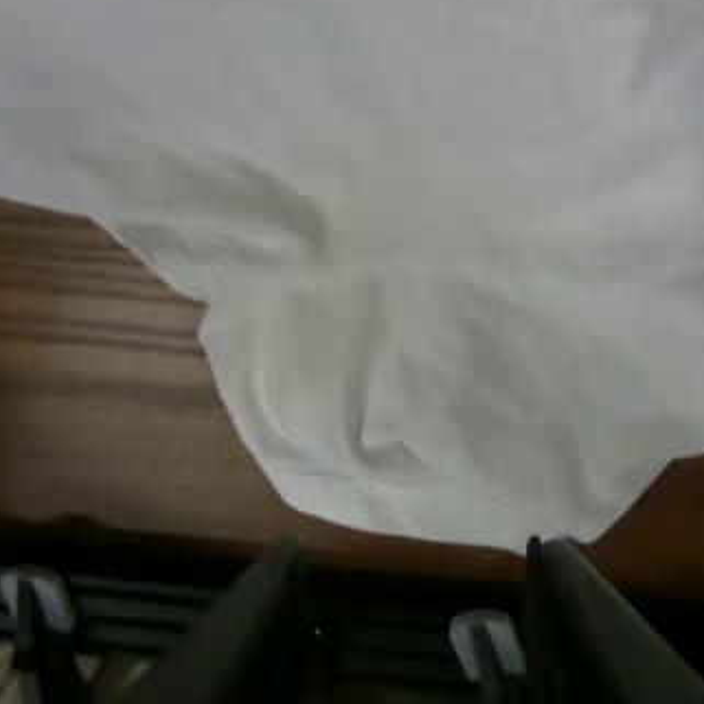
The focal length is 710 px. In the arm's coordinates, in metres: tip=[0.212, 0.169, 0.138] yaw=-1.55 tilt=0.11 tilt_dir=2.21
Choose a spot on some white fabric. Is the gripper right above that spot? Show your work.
White fabric: pixel (534, 156)
Where the gripper would land: (477, 196)
Error right in the picture ≈ 0.017 m
Error up in the picture ≈ 0.014 m
Picture right, in the arm's axes = (cos(yaw), sin(yaw)) = (cos(-1.55), sin(-1.55)) = (0.021, -1.000)
Picture up, in the arm's axes = (-sin(yaw), cos(yaw)) = (1.000, 0.021)
Move = error right × picture right + error up × picture up = 0.017 × (0.021, -1.000) + 0.014 × (1.000, 0.021) = (0.014, -0.017) m
Goal = tip + move = (0.212, 0.169) + (0.014, -0.017) = (0.226, 0.152) m
Length of the move = √(0.014² + (-0.017)²) = 0.022 m
Lined up (within 0.02 m)? 0.022 ≥ 0.02, so no
